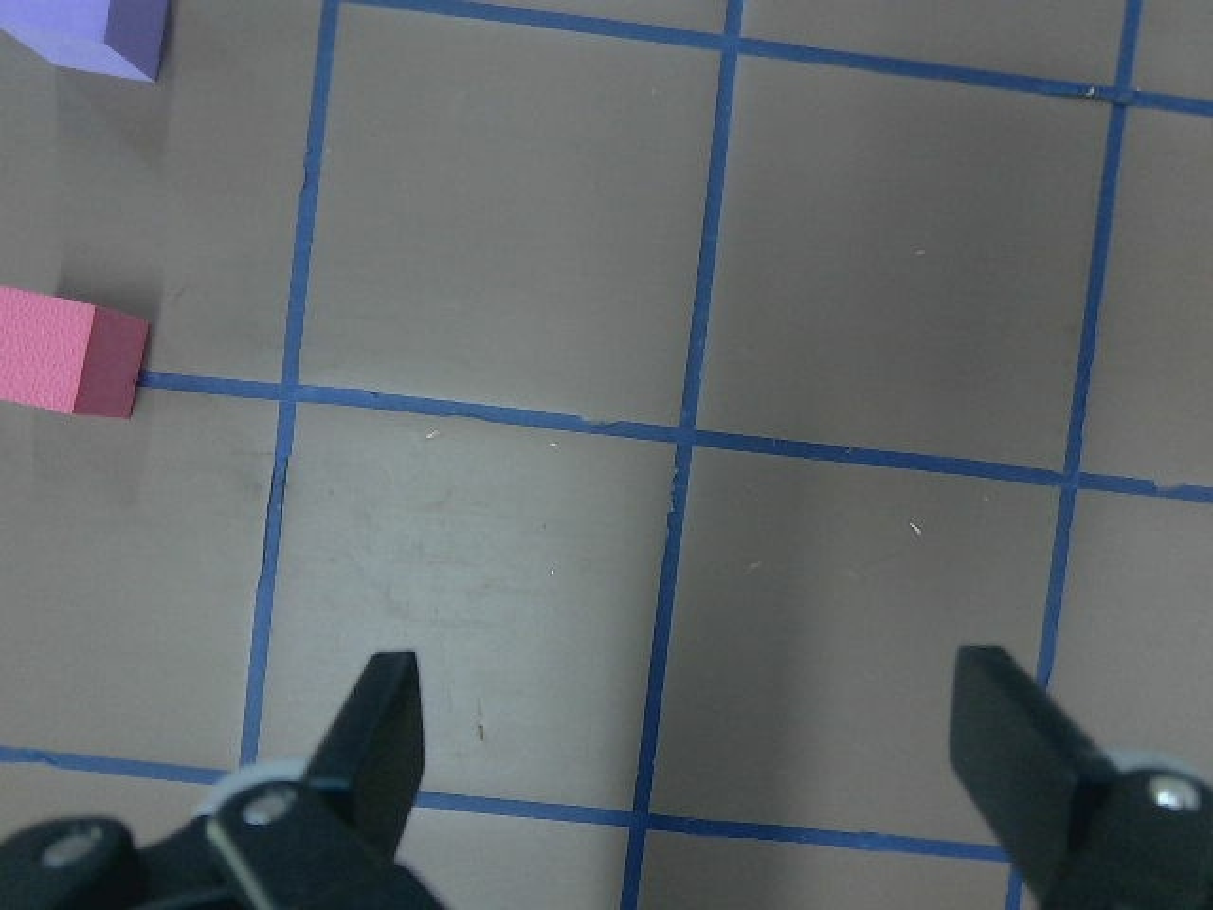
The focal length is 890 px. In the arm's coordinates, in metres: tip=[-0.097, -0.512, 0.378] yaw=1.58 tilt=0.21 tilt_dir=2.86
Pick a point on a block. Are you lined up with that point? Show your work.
Block: at (69, 351)
Spot straight below the gripper: (619, 512)
Offset right in the picture ≈ -0.291 m
Offset up in the picture ≈ 0.095 m
Picture right, in the arm's axes = (cos(yaw), sin(yaw)) = (cos(1.58), sin(1.58)) = (-0.009, 1.000)
Picture up, in the arm's axes = (-sin(yaw), cos(yaw)) = (-1.000, -0.009)
Move = offset right · picture right + offset up · picture up = -0.291 · (-0.009, 1.000) + 0.095 · (-1.000, -0.009) = (-0.092, -0.292) m
Target = tip + move = (-0.097, -0.512) + (-0.092, -0.292) = (-0.189, -0.804) m
Length of the move = √((-0.092)² + (-0.292)²) = 0.306 m
Lined up (within 0.02 m)? 0.306 ≥ 0.02, so no
